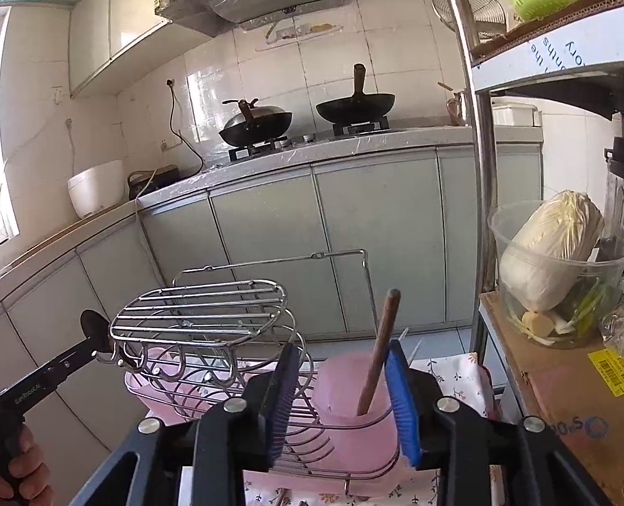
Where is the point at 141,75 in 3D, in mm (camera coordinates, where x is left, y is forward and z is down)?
(1087, 1370, -1112)

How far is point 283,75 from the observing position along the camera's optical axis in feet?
4.275

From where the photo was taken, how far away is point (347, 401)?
0.177 metres

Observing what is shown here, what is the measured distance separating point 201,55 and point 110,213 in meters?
1.026

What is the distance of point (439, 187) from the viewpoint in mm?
852

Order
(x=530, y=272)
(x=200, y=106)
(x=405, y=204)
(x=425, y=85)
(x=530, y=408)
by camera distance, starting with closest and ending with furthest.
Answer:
(x=530, y=408)
(x=530, y=272)
(x=405, y=204)
(x=425, y=85)
(x=200, y=106)

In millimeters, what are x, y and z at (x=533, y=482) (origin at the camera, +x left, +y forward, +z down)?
(-48, 36, 51)

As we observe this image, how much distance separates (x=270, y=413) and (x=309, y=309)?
1076mm

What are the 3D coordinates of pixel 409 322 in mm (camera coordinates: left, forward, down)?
(-377, 1080, 267)

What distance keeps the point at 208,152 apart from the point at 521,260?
1.598 meters

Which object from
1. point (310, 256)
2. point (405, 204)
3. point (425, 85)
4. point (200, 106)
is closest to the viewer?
point (405, 204)

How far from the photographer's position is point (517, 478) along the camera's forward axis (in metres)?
0.044

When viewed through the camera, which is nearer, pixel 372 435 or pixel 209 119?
pixel 372 435

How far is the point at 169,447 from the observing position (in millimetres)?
62

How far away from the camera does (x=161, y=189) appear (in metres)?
1.038

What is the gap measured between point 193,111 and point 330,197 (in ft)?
3.614

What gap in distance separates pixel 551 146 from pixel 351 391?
37.73 inches

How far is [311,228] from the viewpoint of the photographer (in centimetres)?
99.6

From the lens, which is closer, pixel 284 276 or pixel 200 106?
pixel 284 276

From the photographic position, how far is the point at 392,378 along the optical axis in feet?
0.323

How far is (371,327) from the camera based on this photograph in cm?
112.0

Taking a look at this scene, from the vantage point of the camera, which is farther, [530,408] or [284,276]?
[284,276]

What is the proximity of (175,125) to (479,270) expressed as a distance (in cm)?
170.3
